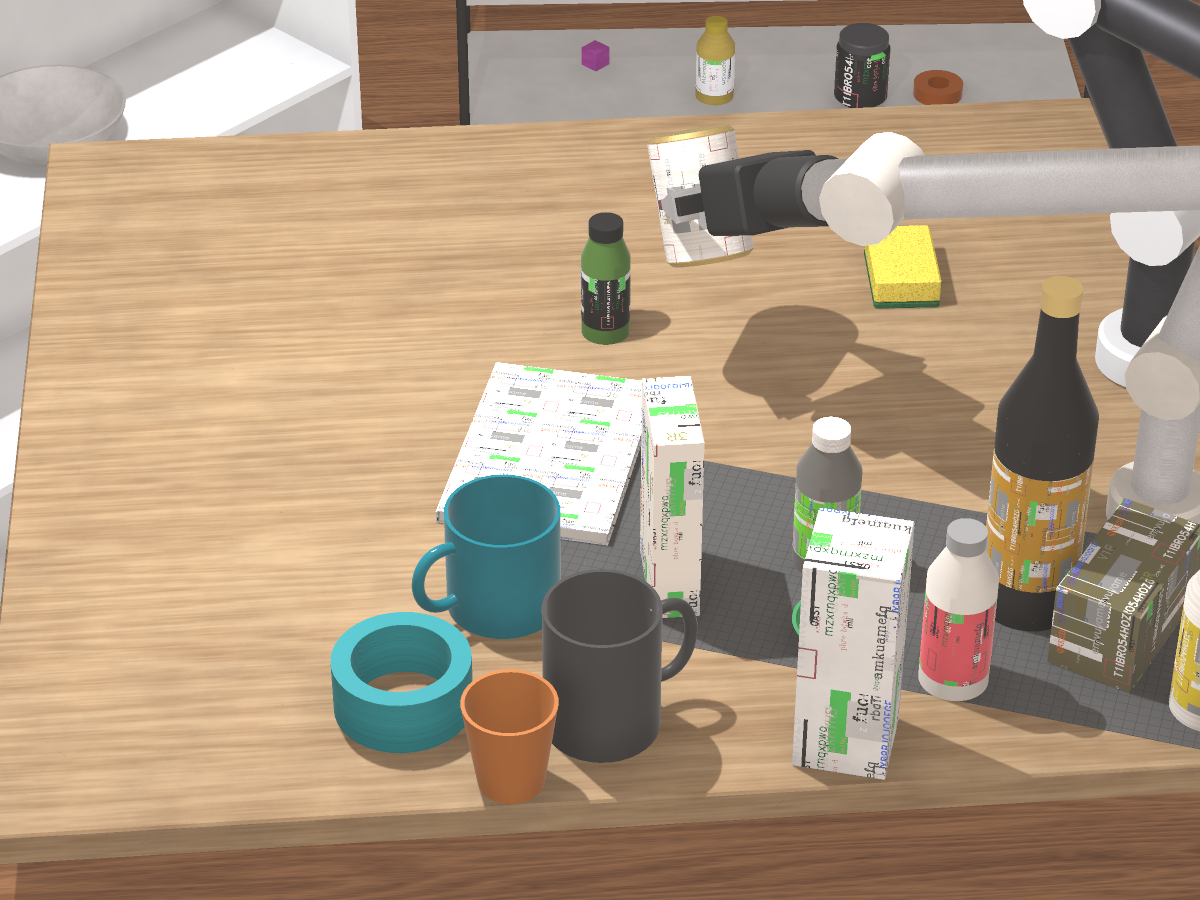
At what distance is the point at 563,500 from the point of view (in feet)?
8.23

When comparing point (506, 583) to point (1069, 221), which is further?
point (1069, 221)

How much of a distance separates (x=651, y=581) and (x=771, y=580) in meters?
0.11

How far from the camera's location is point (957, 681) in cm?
232.2

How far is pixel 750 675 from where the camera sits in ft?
7.74

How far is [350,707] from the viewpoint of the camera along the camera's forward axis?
2280 mm

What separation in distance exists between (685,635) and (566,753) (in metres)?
0.13

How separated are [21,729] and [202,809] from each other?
6.63 inches

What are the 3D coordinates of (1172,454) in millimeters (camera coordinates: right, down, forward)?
(456, 4, 2437)

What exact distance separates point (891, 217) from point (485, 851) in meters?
1.04

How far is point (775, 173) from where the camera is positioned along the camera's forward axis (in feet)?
7.93

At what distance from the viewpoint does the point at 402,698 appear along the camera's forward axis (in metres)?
2.27

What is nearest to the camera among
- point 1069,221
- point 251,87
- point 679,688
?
point 679,688

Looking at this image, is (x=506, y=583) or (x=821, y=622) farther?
(x=506, y=583)

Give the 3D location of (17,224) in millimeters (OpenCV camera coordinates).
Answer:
(-568, -220, 2987)

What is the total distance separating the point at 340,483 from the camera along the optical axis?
2.55m

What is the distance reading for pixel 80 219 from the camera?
9.382 feet
